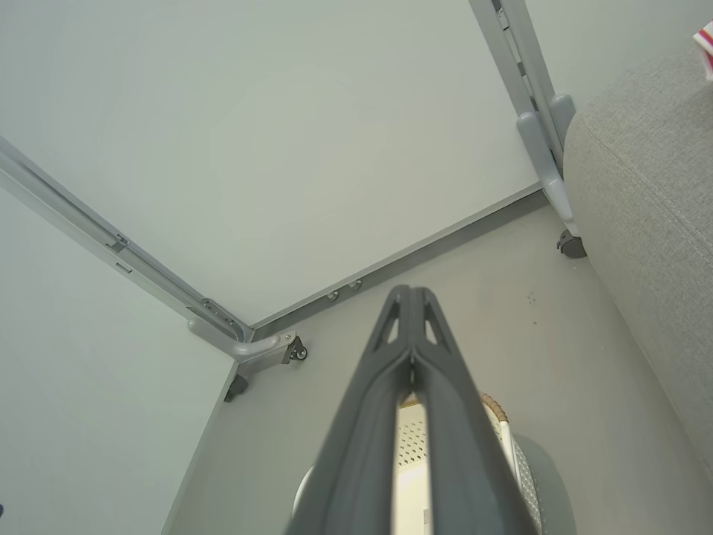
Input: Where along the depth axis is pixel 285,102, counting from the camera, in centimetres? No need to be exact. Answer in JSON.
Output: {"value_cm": 75}
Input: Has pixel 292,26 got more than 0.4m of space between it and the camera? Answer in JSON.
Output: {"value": true}
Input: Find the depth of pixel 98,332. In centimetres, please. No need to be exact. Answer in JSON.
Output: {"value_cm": 84}
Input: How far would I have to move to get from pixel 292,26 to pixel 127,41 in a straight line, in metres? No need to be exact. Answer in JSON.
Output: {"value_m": 0.31}
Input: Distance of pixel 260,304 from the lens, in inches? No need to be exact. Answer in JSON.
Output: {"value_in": 45}
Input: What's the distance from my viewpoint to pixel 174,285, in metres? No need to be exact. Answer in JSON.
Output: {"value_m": 1.07}
